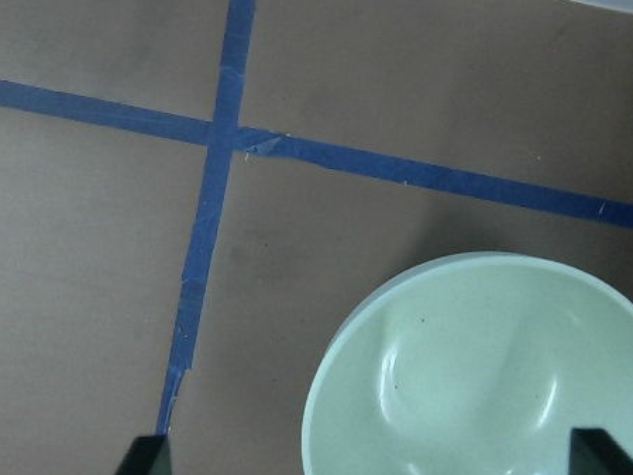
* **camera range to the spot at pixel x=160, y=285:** 27.7 cm.
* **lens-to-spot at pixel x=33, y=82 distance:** 25.5 cm.
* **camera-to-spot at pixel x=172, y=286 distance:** 27.8 cm.
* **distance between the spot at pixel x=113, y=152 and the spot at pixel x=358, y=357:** 12.9 cm.
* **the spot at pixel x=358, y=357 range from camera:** 27.0 cm.
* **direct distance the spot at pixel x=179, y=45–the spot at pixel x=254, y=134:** 4.5 cm.
